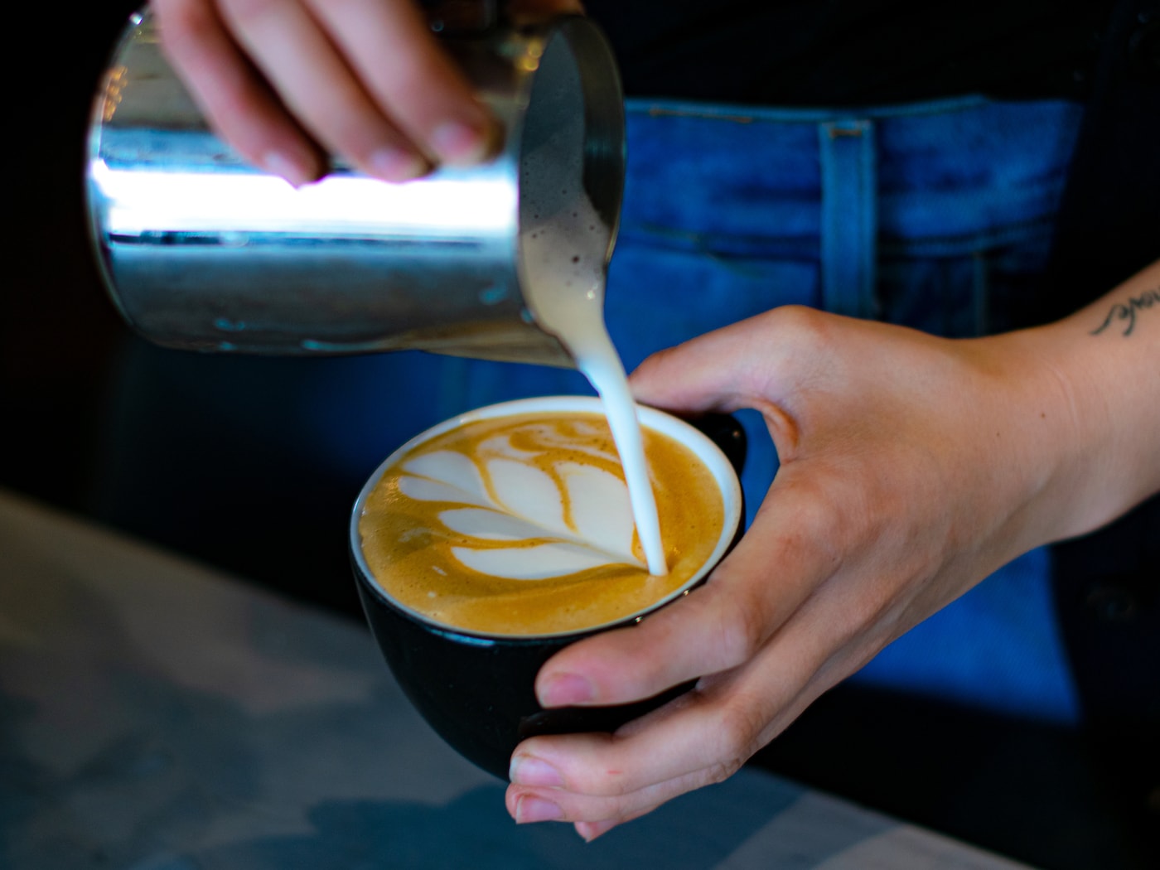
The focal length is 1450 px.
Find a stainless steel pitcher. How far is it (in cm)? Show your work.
Position in the image: (347, 222)
Endpoints: (96, 240), (621, 185)
Size in pixels = sqrt((621 - 96)^2 + (240 - 185)^2) = 528 px
Physical size: about 11.3 cm
Depth = focal length * physical size / size in pixels = 1450 * 11.3 / 528 = 31.0 cm
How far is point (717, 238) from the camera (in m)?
0.46
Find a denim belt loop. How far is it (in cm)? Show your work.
Position in the image: (848, 217)
Endpoints: (848, 119), (850, 315)
Size in pixels = sqrt((850 - 848)^2 + (315 - 119)^2) = 196 px
Physical size: about 6.0 cm
Depth = focal length * physical size / size in pixels = 1450 * 6.0 / 196 = 44.4 cm
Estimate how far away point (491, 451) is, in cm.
40.6
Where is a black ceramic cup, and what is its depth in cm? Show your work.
Position in the image: (510, 664)
Endpoints: (420, 712), (727, 417)
Size in pixels = sqrt((727 - 420)^2 + (712 - 417)^2) = 426 px
Physical size: about 9.8 cm
Depth = focal length * physical size / size in pixels = 1450 * 9.8 / 426 = 33.4 cm
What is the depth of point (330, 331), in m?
0.32
